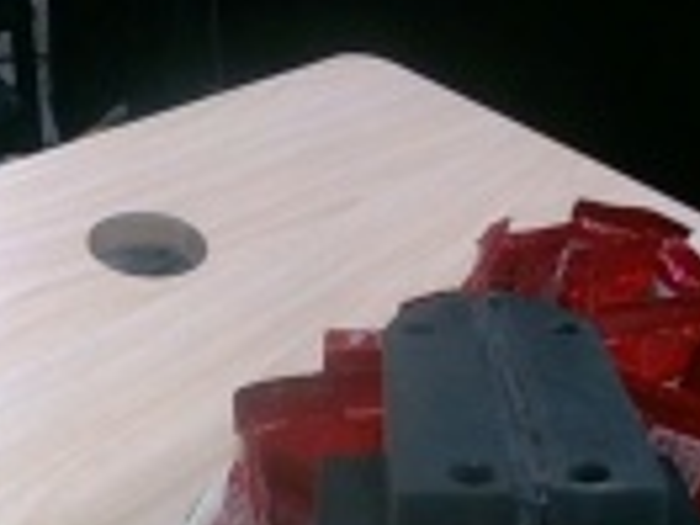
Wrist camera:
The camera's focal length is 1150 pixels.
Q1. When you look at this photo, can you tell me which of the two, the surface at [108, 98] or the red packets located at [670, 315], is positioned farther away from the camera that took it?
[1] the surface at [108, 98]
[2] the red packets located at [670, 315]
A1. [1]

